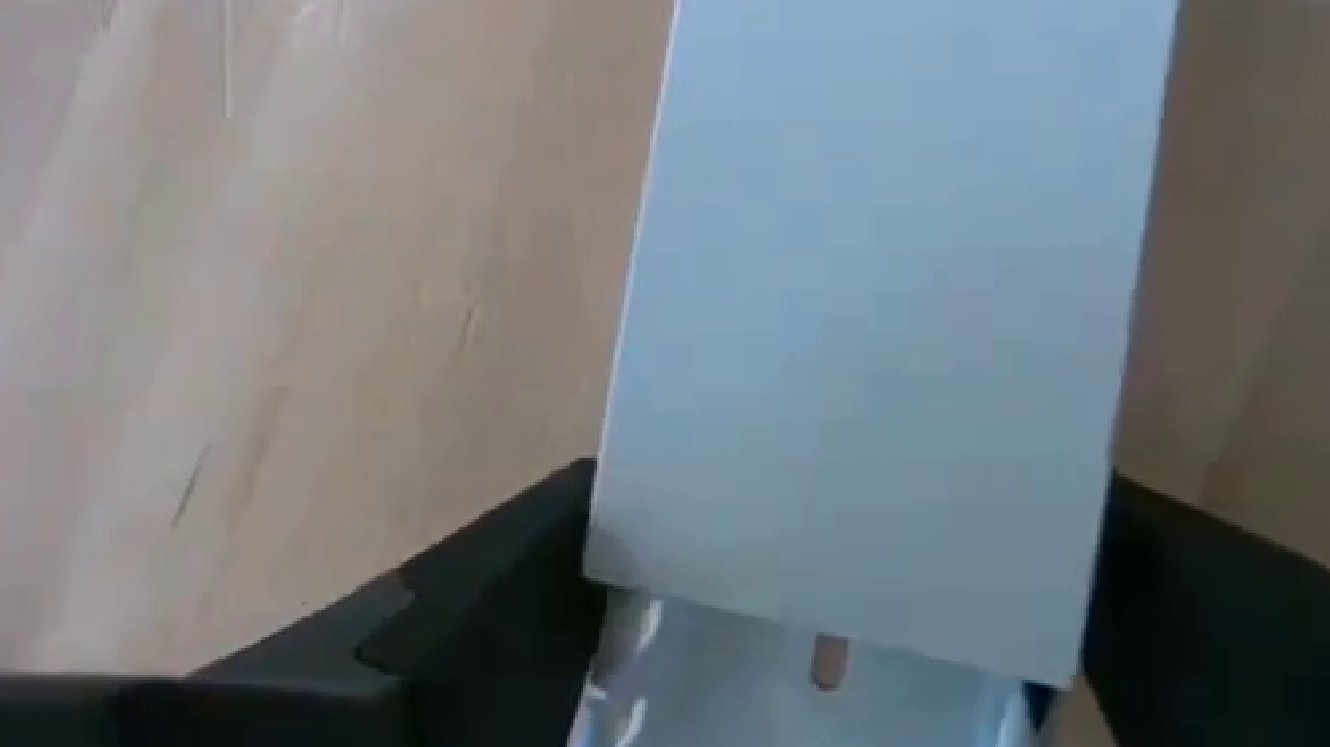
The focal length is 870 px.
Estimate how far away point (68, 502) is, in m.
0.162
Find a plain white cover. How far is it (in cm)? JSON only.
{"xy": [852, 491], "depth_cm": 8.4}
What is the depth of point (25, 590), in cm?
16.3
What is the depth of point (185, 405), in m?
0.158
